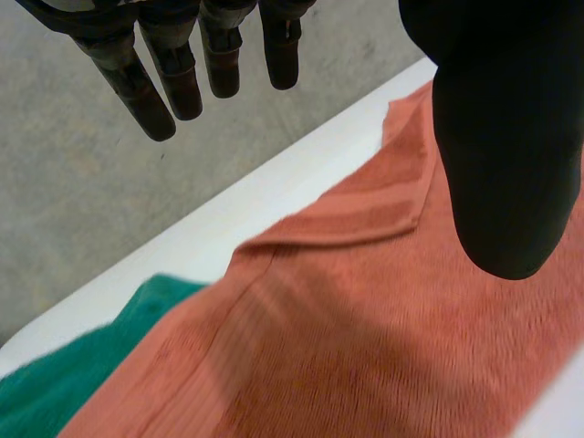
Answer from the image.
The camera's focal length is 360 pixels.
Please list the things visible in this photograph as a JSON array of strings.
["black robotic fingers", "orange-red cloth", "green cloth", "white surface", "grey floor"]
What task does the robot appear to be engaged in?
Handling or folding cloth
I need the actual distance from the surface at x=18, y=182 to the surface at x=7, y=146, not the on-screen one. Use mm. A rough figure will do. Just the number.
48
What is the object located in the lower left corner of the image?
A green cloth
